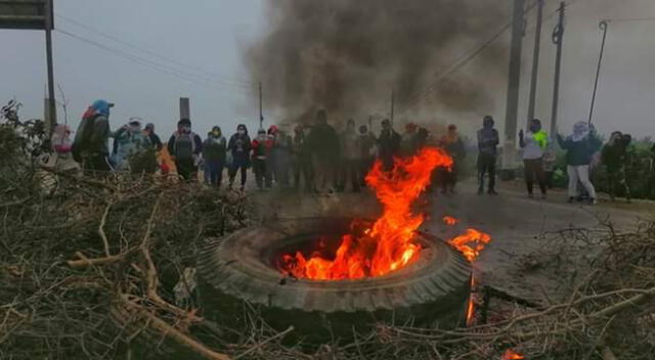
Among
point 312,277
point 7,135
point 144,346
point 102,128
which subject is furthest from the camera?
point 102,128

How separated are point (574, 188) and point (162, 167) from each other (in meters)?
7.36

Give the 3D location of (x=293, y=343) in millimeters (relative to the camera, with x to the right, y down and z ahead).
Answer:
(-192, 914, 2686)

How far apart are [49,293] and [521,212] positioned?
7.30 meters

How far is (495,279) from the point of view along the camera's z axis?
4441 mm

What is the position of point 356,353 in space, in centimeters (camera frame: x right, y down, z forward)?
(16, 96, 267)

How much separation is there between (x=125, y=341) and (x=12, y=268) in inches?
45.4

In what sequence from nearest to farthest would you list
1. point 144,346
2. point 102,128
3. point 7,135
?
point 144,346, point 7,135, point 102,128

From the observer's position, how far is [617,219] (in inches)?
292

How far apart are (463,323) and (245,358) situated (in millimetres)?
1474

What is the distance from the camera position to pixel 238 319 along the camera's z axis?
2877mm

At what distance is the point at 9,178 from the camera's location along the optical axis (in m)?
4.64

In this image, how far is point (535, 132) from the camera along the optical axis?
377 inches

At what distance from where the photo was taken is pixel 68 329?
2.69 m

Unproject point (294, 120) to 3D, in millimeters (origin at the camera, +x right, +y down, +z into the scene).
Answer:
(-390, -702, 5621)

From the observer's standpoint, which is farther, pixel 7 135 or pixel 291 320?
pixel 7 135

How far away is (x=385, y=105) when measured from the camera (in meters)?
5.66

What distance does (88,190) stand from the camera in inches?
182

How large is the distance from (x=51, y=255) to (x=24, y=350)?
1.48m

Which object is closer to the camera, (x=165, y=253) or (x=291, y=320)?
(x=291, y=320)

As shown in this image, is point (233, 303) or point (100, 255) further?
point (100, 255)

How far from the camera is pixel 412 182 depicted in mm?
4461

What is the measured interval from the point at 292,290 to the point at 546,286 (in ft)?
8.74
